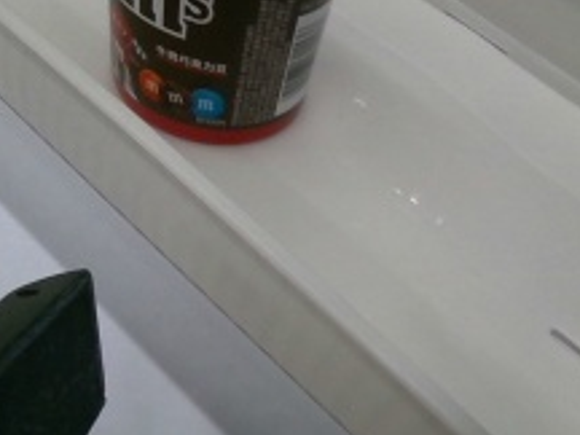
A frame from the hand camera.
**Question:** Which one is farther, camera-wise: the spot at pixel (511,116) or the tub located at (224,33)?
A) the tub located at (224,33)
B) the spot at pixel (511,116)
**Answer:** B)

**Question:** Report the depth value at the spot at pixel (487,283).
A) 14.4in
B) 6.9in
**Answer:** B)

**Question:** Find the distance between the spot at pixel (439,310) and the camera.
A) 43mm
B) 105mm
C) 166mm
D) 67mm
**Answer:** C)

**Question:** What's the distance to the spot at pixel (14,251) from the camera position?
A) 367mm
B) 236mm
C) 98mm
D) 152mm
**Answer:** D)

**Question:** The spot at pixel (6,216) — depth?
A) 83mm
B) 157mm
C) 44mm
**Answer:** B)

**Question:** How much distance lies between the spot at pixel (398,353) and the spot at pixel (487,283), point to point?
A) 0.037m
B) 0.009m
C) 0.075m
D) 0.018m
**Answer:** C)

